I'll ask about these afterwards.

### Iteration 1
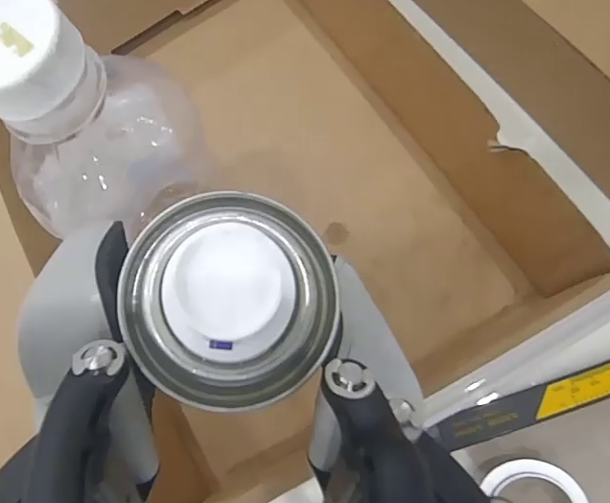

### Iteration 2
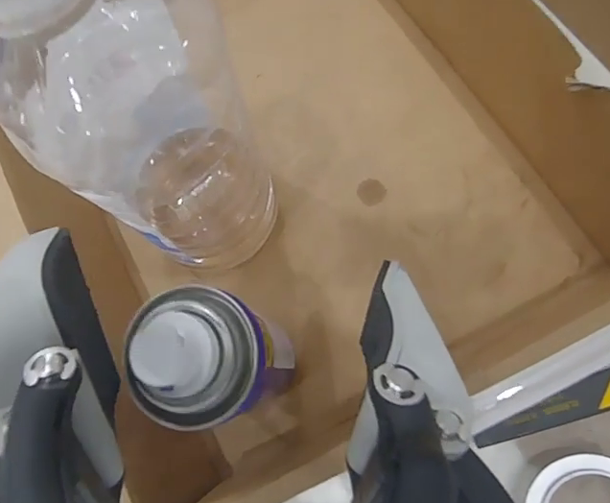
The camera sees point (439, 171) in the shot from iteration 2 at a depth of 23.8 cm.
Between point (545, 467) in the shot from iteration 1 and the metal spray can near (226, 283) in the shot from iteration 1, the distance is 19.2 cm.
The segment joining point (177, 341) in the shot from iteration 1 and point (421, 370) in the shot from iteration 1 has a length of 16.4 cm.
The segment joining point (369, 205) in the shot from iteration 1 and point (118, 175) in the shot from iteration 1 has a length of 16.8 cm.
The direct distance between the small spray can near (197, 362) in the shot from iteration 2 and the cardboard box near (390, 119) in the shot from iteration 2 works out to 17.6 cm.
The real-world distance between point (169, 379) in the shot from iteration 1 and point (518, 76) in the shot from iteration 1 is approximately 25.5 cm.
